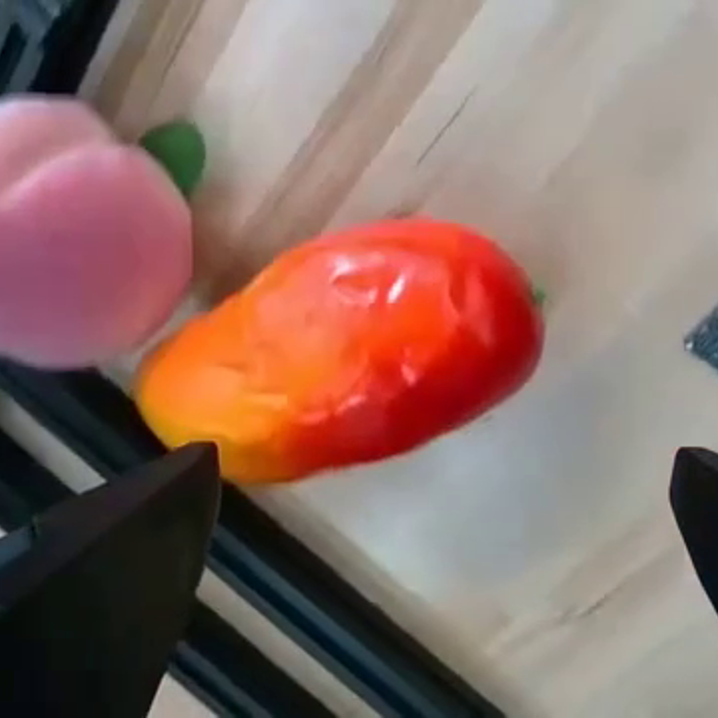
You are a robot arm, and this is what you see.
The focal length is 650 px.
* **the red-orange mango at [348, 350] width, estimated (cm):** 6
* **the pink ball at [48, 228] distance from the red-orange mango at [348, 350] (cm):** 8
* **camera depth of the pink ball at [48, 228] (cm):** 16
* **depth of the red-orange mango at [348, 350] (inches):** 6
